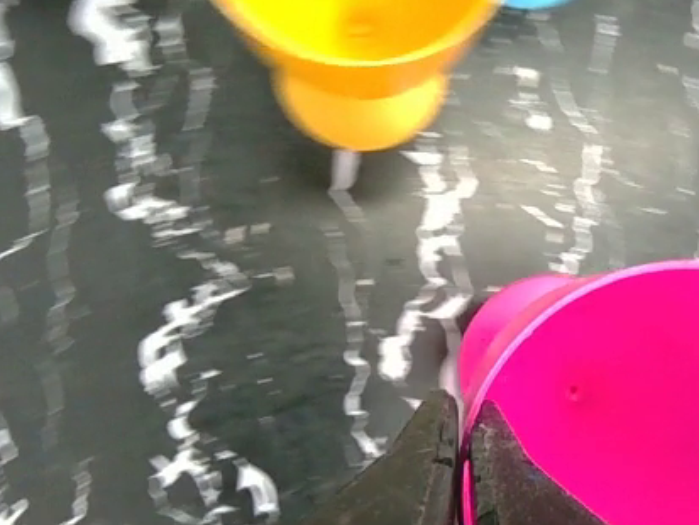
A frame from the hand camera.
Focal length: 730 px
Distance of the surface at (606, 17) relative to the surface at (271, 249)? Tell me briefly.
My estimate is 19.3 cm.
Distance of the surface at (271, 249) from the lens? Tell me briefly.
Approximately 35.0 cm.
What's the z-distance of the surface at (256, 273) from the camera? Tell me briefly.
Roughly 35.0 cm.
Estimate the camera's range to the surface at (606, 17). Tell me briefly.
It's 34.4 cm away.
